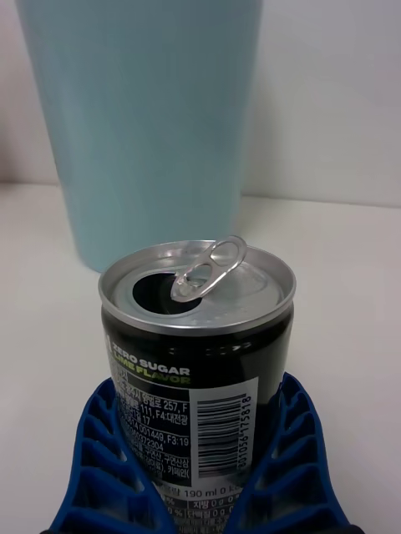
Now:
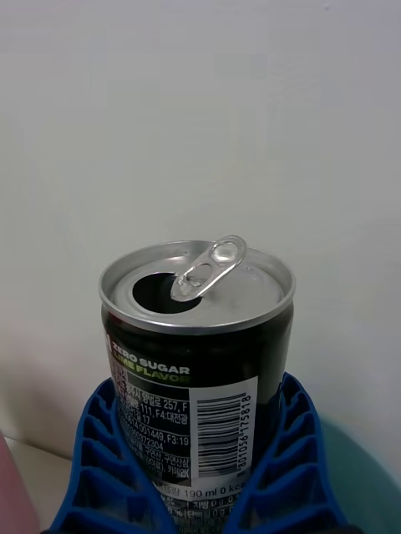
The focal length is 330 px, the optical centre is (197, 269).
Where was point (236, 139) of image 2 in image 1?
out of view
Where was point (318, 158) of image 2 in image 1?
out of view
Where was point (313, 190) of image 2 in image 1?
out of view
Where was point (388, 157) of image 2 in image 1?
out of view
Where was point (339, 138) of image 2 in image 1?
out of view
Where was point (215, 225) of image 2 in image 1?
out of view
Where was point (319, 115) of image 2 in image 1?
out of view
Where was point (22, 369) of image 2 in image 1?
out of view
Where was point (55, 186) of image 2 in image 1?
out of view
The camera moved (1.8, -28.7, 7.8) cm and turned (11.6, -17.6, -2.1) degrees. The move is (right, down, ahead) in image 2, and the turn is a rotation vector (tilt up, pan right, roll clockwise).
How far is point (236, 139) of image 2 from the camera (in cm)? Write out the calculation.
Same point in image 1: out of view, so can't triangulate
Depth by eye: about 19.8 cm
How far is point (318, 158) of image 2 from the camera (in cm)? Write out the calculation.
Same point in image 1: out of view, so can't triangulate
Depth by eye: about 18.5 cm
